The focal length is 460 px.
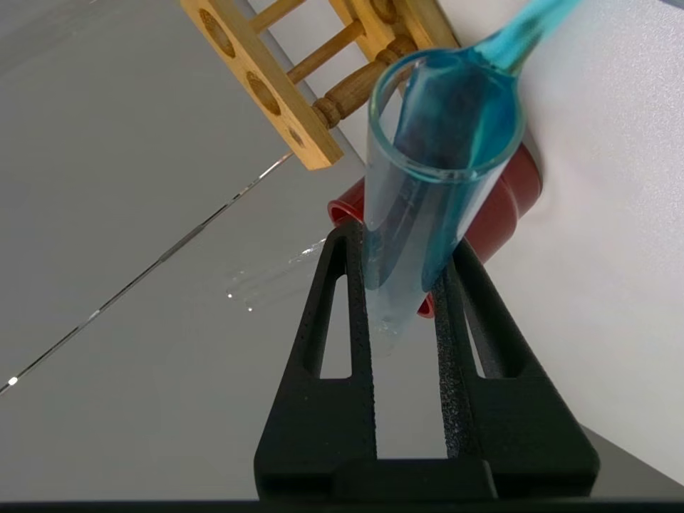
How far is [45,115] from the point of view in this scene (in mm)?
358

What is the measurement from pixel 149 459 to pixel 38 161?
274mm

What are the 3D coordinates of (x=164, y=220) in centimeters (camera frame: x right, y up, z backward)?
(-15.1, 3.1, -39.6)

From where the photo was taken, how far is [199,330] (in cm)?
42.1

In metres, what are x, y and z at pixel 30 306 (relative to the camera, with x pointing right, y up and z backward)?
(-0.250, -0.040, -0.377)

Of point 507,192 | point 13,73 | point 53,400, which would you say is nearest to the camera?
point 507,192

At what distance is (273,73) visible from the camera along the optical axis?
0.189 metres

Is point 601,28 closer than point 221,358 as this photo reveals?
Yes

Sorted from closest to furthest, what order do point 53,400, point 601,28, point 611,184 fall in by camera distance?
1. point 601,28
2. point 611,184
3. point 53,400

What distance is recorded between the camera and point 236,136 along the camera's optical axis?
402 mm

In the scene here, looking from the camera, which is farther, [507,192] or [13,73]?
[13,73]

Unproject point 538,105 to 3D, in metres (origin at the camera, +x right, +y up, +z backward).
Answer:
(0.089, 0.068, -0.204)

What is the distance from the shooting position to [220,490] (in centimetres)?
45.1

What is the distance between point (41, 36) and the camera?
1.144ft

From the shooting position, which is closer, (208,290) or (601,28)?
(601,28)

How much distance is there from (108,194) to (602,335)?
39.0cm

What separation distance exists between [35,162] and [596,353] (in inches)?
17.74

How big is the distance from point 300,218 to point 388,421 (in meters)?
0.244

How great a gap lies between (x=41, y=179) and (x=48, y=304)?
101 mm

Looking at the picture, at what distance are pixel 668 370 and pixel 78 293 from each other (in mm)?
434

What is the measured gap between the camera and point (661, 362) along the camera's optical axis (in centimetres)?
27.1

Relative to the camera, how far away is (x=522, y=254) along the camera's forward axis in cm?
31.6

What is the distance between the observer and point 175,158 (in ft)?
1.280
